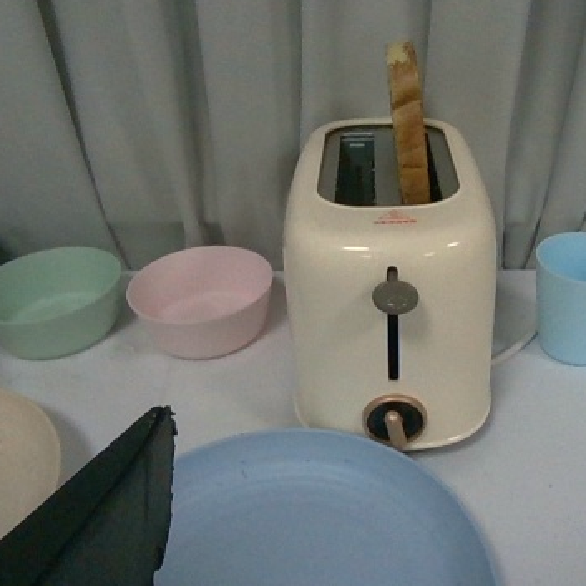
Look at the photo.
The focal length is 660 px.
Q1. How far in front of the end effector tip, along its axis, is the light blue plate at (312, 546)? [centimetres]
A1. 16.4cm.

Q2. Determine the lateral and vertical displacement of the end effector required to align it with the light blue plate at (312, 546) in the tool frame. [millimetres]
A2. Left: 37mm, down: 253mm.

